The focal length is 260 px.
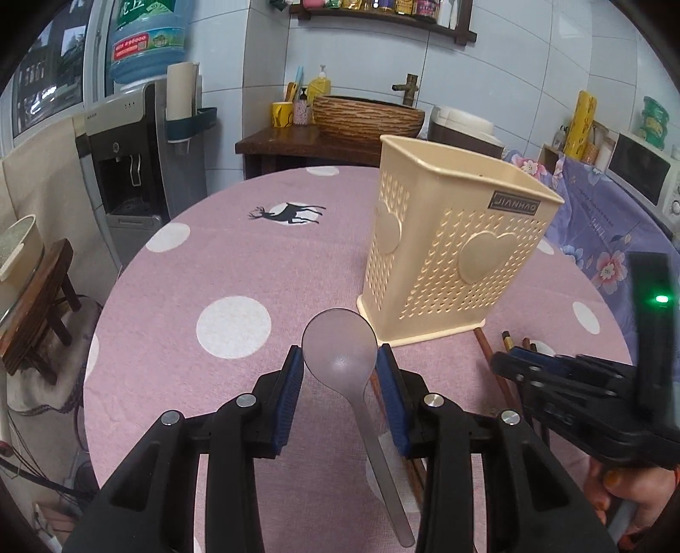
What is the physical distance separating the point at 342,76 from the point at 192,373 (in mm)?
1174

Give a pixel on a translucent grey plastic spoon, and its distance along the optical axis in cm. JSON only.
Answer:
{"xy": [340, 345], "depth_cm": 13.2}

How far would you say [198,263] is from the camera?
0.875 feet

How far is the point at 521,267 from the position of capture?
0.613ft

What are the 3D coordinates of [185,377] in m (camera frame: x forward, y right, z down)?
(0.172, -0.124, 0.073)

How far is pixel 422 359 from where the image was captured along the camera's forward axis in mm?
212

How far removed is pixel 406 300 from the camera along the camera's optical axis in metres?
0.18

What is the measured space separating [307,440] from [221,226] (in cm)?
28.8

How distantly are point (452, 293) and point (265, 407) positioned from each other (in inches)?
6.32

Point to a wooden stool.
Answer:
(38, 306)

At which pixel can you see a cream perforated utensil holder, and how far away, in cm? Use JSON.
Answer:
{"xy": [459, 251], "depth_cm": 15.1}

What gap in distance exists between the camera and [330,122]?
2.240ft

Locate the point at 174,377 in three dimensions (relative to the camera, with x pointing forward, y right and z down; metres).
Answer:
(0.170, -0.134, 0.074)

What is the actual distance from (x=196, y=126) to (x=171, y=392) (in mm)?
696

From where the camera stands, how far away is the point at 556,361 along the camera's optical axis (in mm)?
144

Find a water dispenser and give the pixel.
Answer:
(123,170)

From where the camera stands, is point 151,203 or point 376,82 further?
point 376,82

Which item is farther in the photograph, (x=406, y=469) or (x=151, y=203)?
(x=151, y=203)

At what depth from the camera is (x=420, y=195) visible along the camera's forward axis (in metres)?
0.12

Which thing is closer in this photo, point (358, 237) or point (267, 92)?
point (358, 237)

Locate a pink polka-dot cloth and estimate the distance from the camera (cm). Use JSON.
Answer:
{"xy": [191, 277], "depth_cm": 25.1}

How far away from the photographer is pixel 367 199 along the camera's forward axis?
0.42 meters
